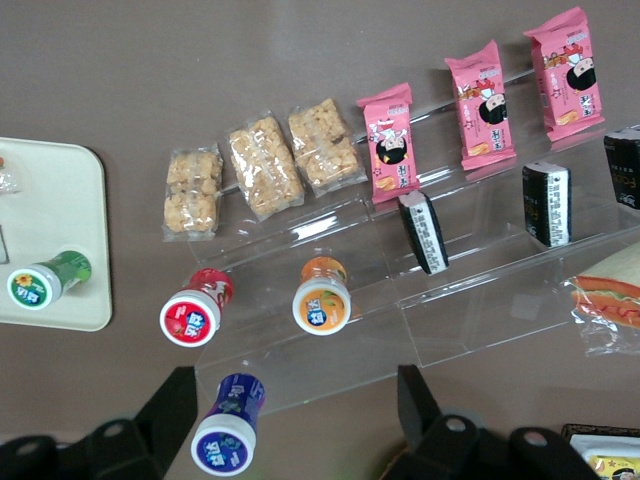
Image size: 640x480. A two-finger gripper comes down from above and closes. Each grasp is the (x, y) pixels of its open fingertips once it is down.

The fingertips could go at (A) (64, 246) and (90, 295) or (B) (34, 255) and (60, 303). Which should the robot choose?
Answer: B

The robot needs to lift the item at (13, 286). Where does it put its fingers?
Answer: [[29, 255], [65, 304]]

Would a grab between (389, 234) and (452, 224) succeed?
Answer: Yes

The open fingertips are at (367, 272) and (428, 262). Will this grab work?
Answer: No

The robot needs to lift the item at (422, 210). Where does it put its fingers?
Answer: [[397, 239], [445, 222]]

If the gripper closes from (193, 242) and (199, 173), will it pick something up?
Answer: No

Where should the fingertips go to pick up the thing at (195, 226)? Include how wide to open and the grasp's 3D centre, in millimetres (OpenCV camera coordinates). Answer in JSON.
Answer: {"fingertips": [[160, 191], [227, 195]], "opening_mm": 84, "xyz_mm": [-163, -59, 481]}

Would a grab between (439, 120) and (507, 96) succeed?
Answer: Yes

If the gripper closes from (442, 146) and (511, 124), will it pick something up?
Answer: Yes

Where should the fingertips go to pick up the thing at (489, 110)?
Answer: [[435, 128], [513, 105]]

